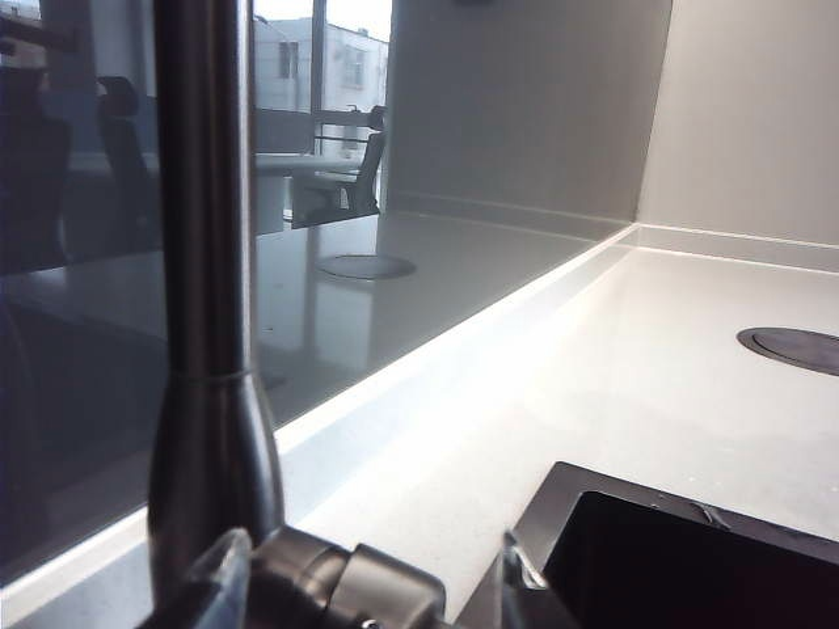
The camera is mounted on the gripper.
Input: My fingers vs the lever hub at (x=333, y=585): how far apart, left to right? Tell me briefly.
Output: 18 mm left, more or less.
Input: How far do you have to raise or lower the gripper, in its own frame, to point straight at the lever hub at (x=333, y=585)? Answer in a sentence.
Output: It's 67 mm down in the gripper's frame.
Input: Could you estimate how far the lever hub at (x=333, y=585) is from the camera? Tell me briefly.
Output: Around 167 mm.
